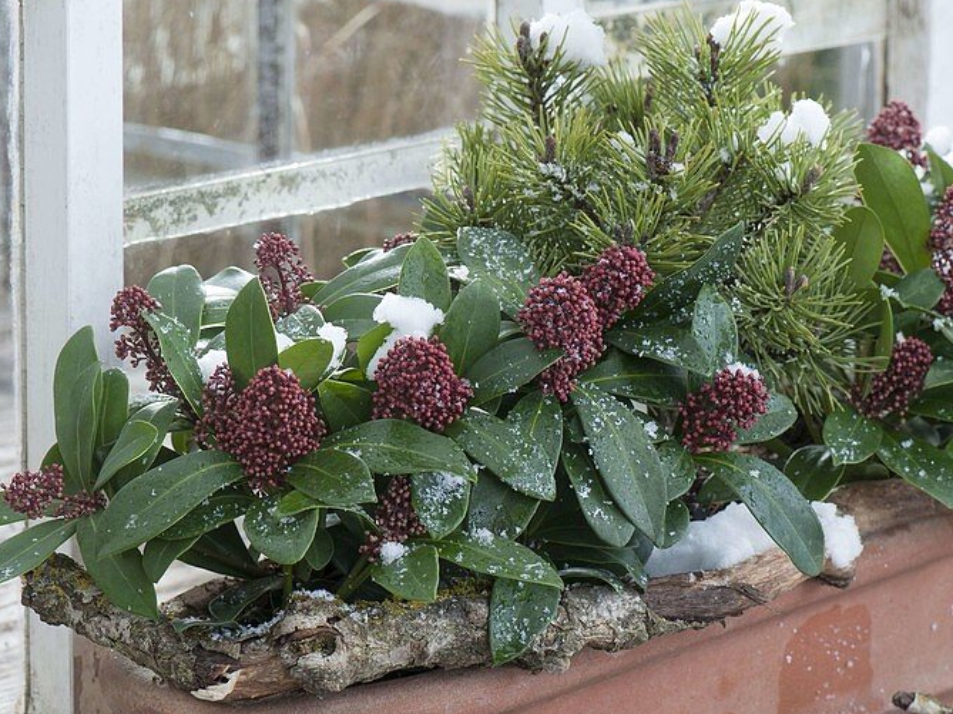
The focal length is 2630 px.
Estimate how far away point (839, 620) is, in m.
1.374
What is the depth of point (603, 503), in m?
1.225
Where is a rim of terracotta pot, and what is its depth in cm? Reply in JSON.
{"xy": [493, 689], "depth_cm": 122.3}
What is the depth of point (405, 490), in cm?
120.0
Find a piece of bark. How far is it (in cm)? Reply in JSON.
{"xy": [386, 630], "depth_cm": 119.7}
